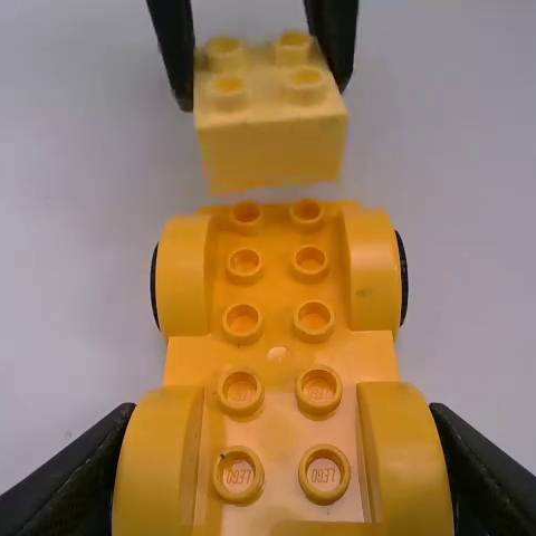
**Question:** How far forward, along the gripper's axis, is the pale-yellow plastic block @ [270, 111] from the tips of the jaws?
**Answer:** around 0.026 meters

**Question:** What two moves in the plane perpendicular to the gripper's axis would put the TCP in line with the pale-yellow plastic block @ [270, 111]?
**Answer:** left by 0.001 meters and up by 0.063 meters

